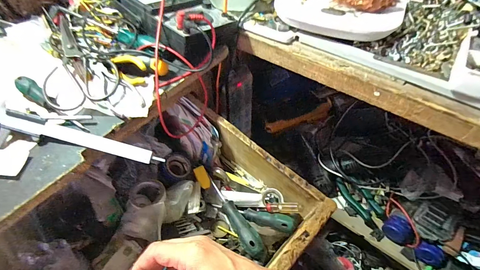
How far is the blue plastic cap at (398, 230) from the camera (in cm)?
55.4
